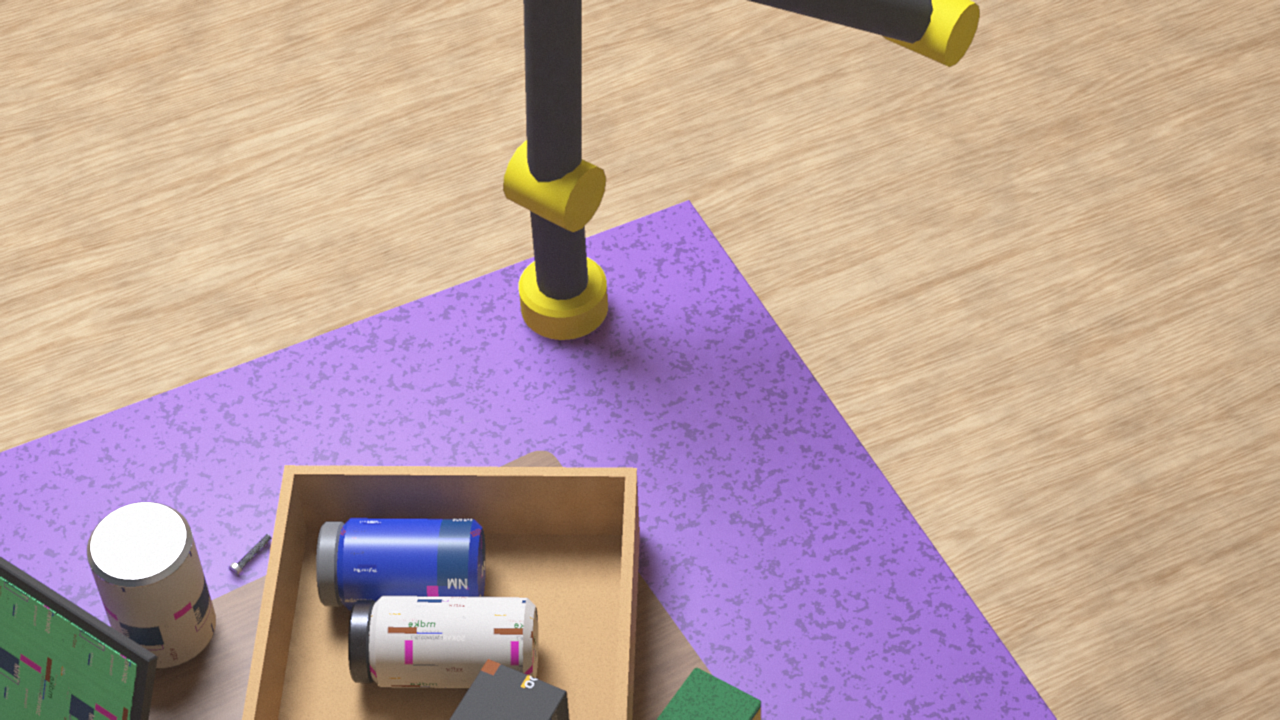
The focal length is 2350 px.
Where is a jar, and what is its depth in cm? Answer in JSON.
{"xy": [399, 559], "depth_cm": 168.3}
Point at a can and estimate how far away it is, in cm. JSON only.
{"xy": [153, 581], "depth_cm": 162.6}
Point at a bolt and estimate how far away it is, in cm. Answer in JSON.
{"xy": [248, 556], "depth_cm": 176.1}
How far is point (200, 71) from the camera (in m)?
3.127
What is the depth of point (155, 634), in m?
1.669
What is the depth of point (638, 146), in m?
3.009
